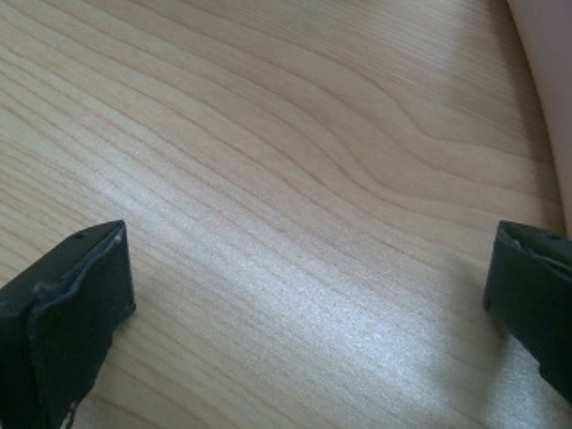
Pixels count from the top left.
Using depth, how far is the spot at pixel x=233, y=360 from the spot at pixel x=117, y=322? Use centimetres. Round it. Digits only. 3
Using depth, how far is the spot at pixel x=192, y=243 from the spot at pixel x=77, y=136? Use centimetres. Round it. Digits only. 5
Please give distance of the spot at pixel x=415, y=68 from the spot at pixel x=381, y=131. Use centimetres. Round it. Digits only. 3
Depth estimate for the spot at pixel x=77, y=136, please. Use centimetres. Round it. Digits only. 12
Report the depth value at the spot at pixel x=192, y=243. Use centimetres. Round it. Digits only. 11
